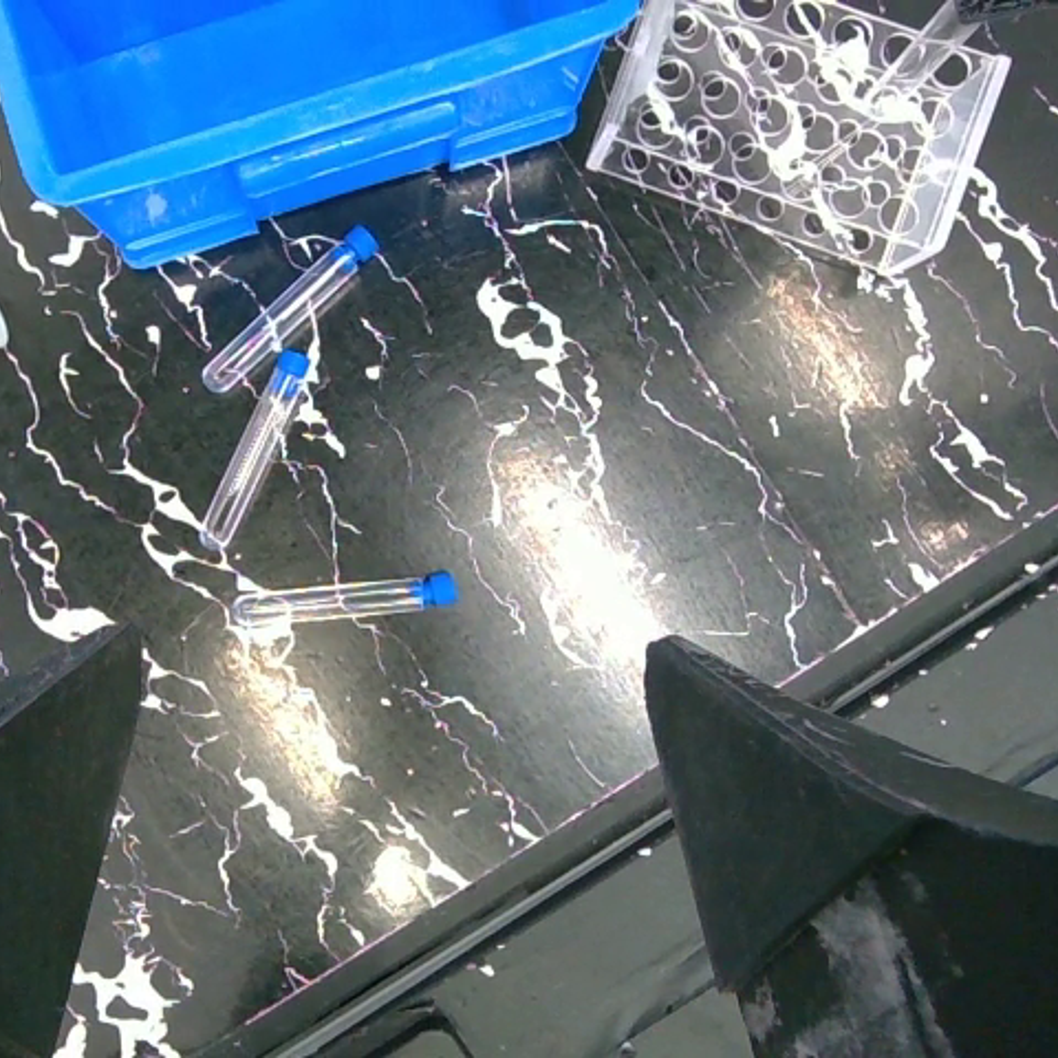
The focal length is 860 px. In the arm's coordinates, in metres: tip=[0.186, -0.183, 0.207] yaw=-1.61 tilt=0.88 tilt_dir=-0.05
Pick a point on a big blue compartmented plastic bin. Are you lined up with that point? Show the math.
Big blue compartmented plastic bin: pixel (177, 120)
Where the gripper would land if lowered straight down: (399, 590)
Gap right in the image ~ -0.090 m
Gap up in the image ~ 0.187 m
Image right, in the arm's axes = (cos(yaw), sin(yaw)) = (cos(-1.61), sin(-1.61)) = (-0.039, -0.999)
Image up, in the arm's axes = (-sin(yaw), cos(yaw)) = (0.999, -0.039)
Move = gap right * image right + gap up * image up = -0.090 * (-0.039, -0.999) + 0.187 * (0.999, -0.039) = (0.190, 0.083) m
Goal = tip + move = (0.186, -0.183) + (0.190, 0.083) = (0.376, -0.100) m
Distance to move = sqrt(0.190**2 + 0.083**2) = 0.207 m
Lined up (within 0.02 m)? 0.207 >= 0.02, so no
